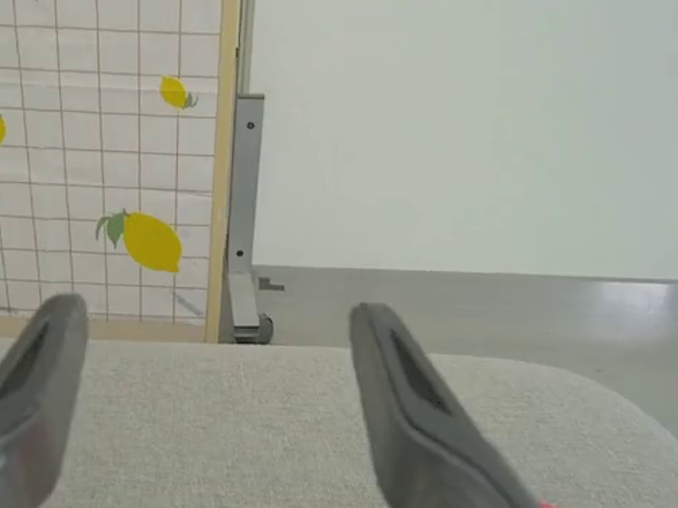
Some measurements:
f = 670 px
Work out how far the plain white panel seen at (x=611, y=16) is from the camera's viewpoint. Its depth is about 106.0 cm.
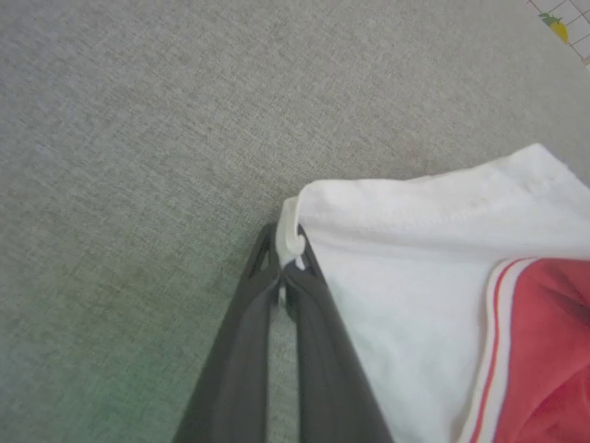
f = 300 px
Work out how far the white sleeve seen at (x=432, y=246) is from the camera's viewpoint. Its depth is about 13.2 cm.
